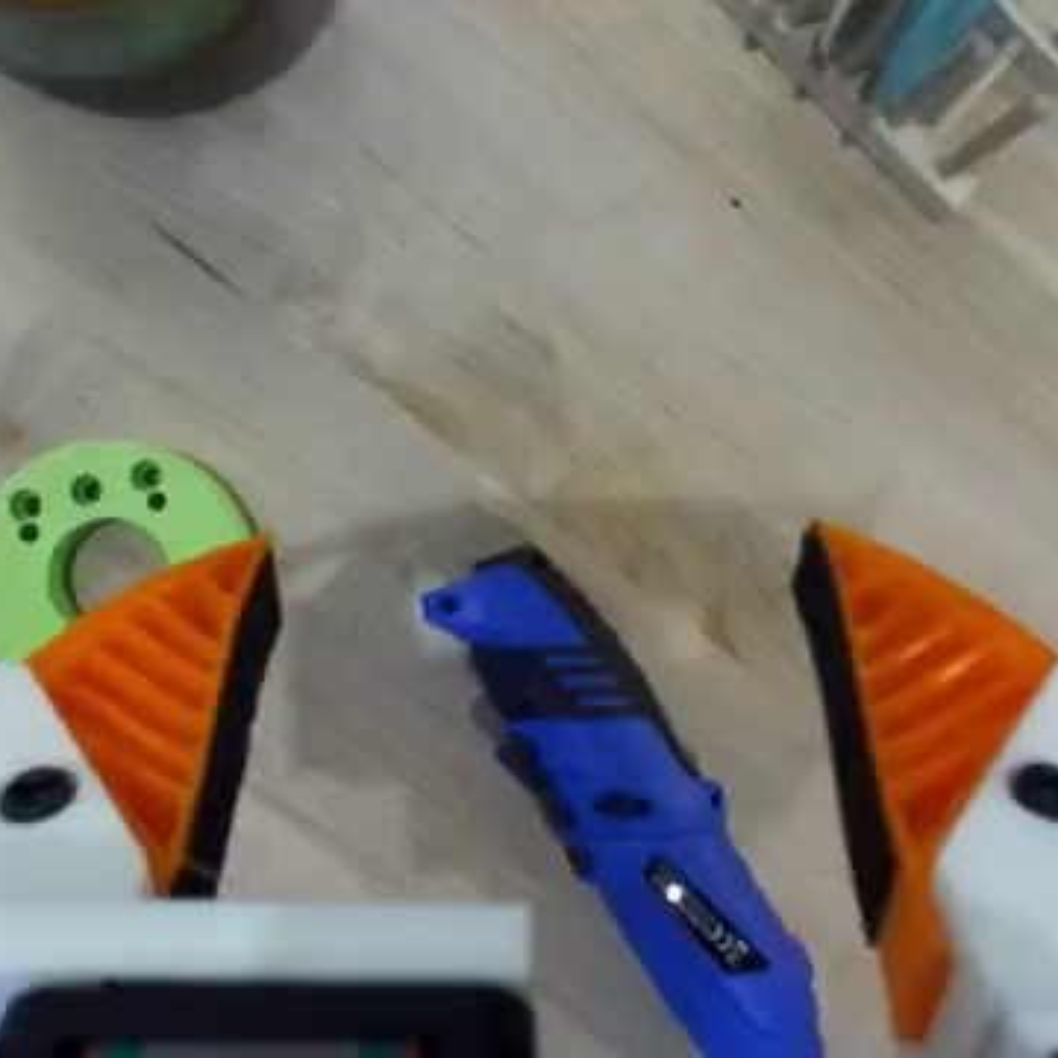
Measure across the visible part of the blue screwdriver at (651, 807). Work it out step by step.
Real size ≈ 5.1 cm
Opposite edges: (571, 861), (701, 775)
Apparent size = √((701 − 571)² + (861 − 775)²) = 156 px
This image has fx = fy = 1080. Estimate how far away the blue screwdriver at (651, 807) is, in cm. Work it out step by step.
Depth = focal length × real size / apparent size = 1080 × 5.1 / 156 = 35.3 cm
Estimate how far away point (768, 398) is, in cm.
39.3
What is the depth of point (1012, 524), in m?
0.404
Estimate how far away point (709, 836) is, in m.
0.340
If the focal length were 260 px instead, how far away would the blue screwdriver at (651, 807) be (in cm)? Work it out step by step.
Depth = focal length × real size / apparent size = 260 × 5.1 / 156 = 8.5 cm
